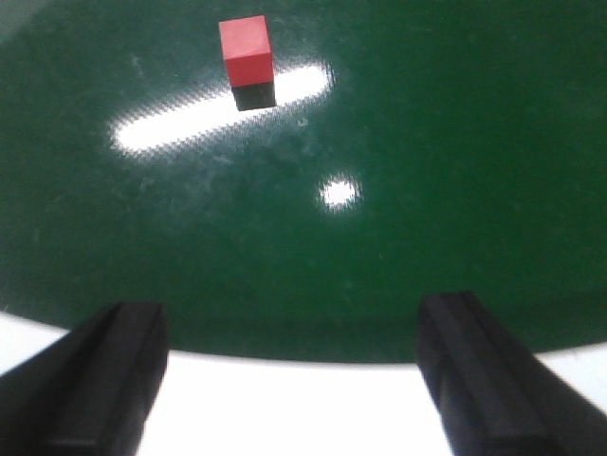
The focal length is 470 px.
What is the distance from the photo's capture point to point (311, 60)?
38.2cm

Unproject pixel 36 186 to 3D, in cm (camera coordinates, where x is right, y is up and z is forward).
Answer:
(-19.1, 1.5, 35.1)

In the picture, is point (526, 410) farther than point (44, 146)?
No

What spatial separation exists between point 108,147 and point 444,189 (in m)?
0.253

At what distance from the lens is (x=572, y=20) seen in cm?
38.2

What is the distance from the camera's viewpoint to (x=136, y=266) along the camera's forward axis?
0.325 meters

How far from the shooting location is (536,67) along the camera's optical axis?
0.367 m

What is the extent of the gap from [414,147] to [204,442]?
9.40 inches

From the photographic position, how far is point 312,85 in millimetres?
372

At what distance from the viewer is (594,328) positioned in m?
0.285

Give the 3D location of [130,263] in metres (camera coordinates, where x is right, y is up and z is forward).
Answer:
(-0.113, -0.039, 0.326)

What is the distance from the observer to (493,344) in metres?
0.095

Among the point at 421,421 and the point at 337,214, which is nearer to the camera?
the point at 421,421

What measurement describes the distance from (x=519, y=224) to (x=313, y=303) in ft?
0.497

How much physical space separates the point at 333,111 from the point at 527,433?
0.311m

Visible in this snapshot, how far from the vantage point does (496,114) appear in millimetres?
354

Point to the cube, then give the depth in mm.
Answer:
(248,49), 351 mm

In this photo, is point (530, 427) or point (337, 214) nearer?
point (530, 427)
